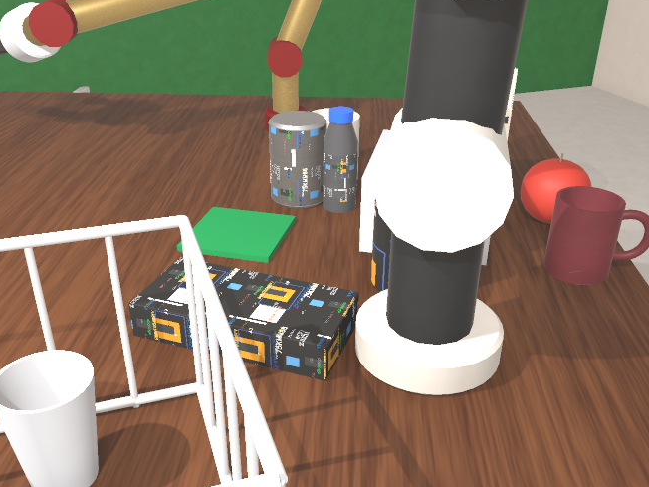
How far from the camera would you say the box seen at (256, 317) is? Maybe 0.593 meters.
For the log: distance between the bottle seen at (339, 161) and the tile seen at (241, 233)? About 0.151 meters apart.
Tell me which of point (30, 50) and the tile seen at (241, 233) is more distant from the lens. Point (30, 50), it's more distant.
How far is point (145, 328) from me, looking through this camera? Roughly 0.619 meters.
Checking: how far is the bottle seen at (339, 161) from my camera right now? Maybe 0.838 meters.
How far away from the viewer does the can seen at (297, 157) sit? I'd say 0.845 meters.
How much is the distance from point (514, 328) to the box seen at (256, 317)? 0.247 meters or so.
From the camera, how far is point (585, 302)? I'd say 0.687 meters.
